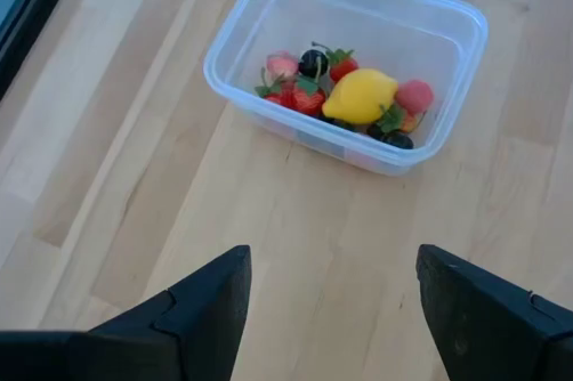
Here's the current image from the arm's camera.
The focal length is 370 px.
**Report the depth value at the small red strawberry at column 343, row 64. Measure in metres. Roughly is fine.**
Approximately 0.32 metres

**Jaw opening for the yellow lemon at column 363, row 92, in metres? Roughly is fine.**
Approximately 0.04 metres

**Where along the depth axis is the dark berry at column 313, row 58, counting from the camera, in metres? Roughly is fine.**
Approximately 0.32 metres

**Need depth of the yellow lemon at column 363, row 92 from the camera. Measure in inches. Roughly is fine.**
Approximately 12 inches

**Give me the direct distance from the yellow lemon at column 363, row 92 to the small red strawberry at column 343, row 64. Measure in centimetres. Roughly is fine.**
Approximately 5 centimetres

